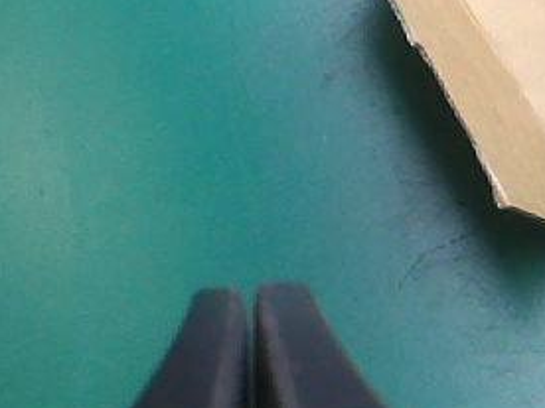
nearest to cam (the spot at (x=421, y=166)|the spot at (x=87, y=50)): the spot at (x=421, y=166)
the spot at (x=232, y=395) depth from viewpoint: 93 millimetres
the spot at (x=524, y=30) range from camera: 406 millimetres
